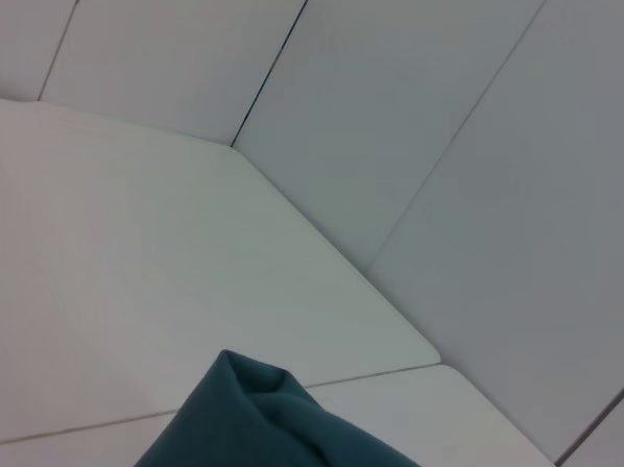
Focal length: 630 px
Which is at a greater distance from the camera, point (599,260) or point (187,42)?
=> Point (187,42) is further away.
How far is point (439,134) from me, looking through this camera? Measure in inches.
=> 37.0 inches, roughly.
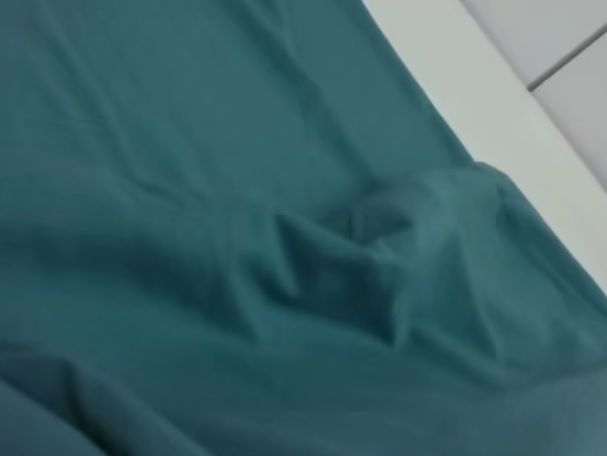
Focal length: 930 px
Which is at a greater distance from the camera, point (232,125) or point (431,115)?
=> Point (431,115) is further away.
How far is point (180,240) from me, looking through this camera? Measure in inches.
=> 13.4 inches, roughly.
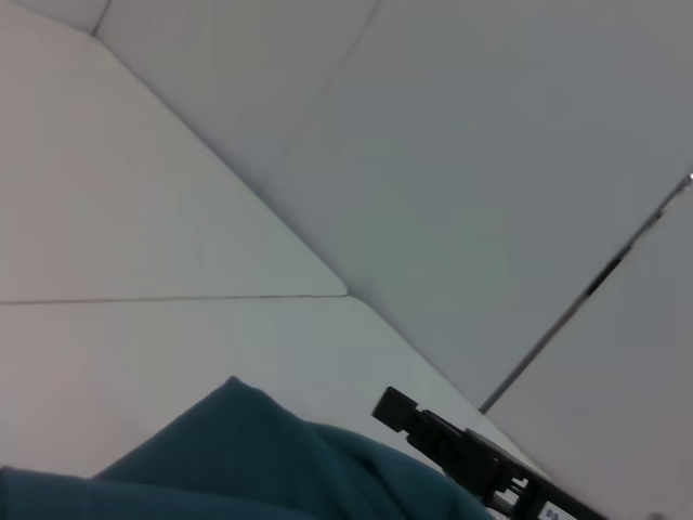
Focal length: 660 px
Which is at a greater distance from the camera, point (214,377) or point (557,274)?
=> Point (557,274) is further away.
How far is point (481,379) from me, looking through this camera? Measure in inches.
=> 27.0 inches, roughly.
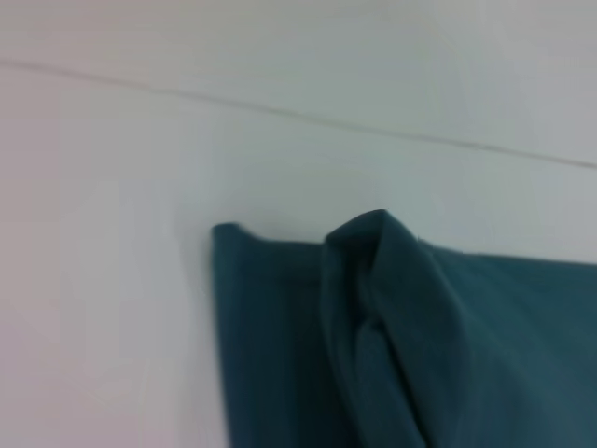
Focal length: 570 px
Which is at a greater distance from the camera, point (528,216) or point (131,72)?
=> Point (528,216) is further away.
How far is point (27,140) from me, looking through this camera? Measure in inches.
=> 10.3 inches, roughly.
